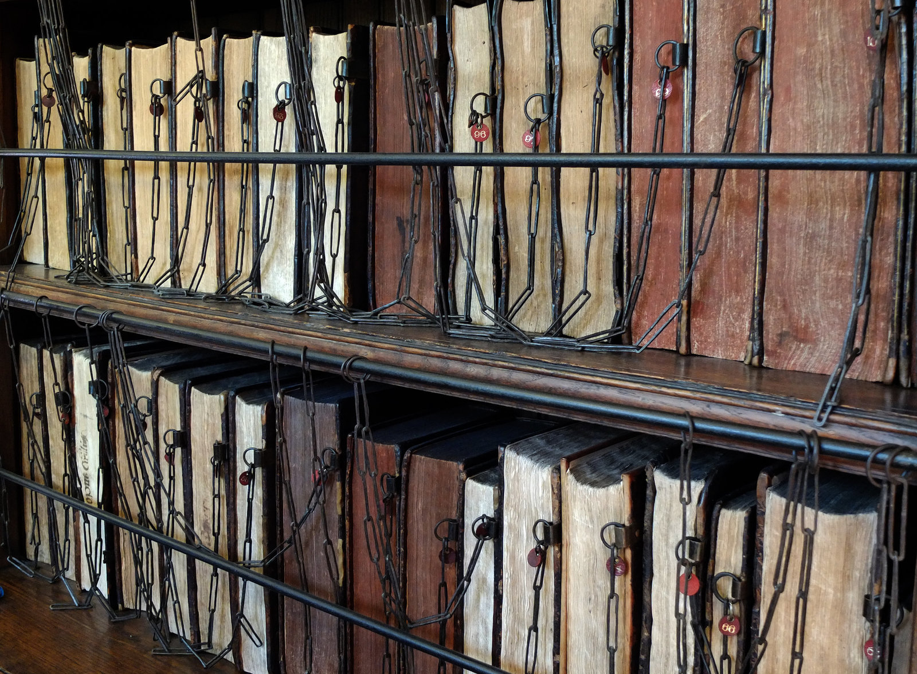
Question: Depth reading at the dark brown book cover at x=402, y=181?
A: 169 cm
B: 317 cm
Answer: A

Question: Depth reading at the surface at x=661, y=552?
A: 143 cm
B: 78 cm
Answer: A

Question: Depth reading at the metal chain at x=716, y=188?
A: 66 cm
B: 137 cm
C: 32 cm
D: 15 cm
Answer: B

